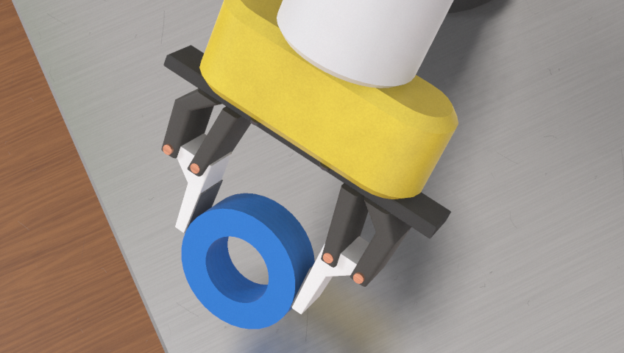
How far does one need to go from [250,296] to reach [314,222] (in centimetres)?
16.3

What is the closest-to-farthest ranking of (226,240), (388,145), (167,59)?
(388,145), (167,59), (226,240)

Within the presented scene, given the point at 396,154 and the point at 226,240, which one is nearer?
the point at 396,154

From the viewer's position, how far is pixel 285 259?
0.422 meters

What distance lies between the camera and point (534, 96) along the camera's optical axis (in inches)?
24.87

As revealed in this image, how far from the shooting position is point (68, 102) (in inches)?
25.00

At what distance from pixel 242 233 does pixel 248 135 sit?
8.03 inches

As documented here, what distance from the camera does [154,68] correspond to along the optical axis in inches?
25.30

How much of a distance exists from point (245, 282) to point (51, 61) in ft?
0.865

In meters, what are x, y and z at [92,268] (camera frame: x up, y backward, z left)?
(-0.130, -1.416, 0.312)

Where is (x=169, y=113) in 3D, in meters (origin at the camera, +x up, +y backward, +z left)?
(0.040, -0.631, 0.090)

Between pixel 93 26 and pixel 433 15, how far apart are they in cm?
35.4

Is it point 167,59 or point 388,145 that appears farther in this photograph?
point 167,59

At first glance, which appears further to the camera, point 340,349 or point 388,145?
point 340,349

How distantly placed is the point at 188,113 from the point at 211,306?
9.2 cm

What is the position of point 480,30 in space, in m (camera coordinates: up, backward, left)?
(0.095, -0.649, -0.110)

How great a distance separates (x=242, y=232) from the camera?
16.84 inches

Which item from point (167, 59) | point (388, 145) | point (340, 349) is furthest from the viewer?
point (340, 349)

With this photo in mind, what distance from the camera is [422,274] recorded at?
0.593 m

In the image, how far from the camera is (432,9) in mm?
352

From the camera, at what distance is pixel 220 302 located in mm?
447

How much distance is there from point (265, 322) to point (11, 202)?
1.096 metres

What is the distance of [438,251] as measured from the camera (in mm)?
598
